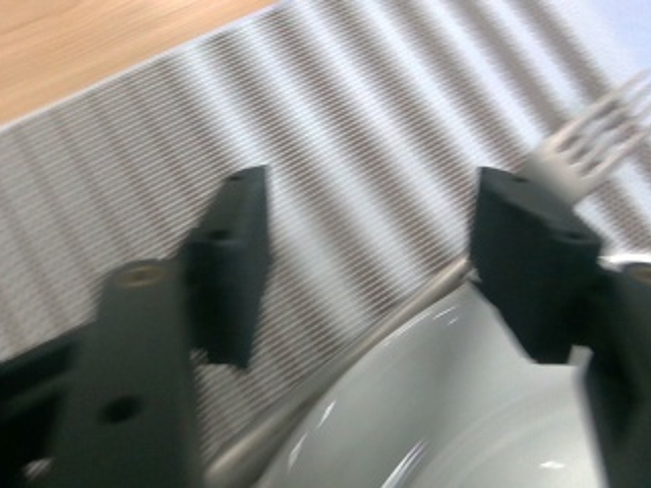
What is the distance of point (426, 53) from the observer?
184 mm

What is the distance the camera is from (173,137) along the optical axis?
0.169 metres

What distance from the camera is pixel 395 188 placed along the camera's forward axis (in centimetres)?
16.9

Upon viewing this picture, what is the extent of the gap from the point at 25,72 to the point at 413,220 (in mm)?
167

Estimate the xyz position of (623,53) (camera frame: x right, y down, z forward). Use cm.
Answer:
(12.8, -8.2, 18.3)

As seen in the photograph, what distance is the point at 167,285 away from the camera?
7.9 centimetres

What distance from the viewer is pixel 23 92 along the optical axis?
0.180 m

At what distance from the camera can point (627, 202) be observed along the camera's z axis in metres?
0.166

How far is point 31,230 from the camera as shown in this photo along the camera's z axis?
15.9 cm

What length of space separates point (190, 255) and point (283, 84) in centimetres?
11.4

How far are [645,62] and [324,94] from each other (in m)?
0.139

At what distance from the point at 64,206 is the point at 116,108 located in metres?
0.042

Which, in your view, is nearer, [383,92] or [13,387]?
[13,387]

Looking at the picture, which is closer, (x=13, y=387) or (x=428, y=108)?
(x=13, y=387)

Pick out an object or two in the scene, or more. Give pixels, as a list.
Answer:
- fork (597, 141)

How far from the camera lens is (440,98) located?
0.178m

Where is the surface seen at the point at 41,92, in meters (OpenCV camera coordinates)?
(-0.113, -0.061, 0.180)

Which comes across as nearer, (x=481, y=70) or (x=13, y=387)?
(x=13, y=387)
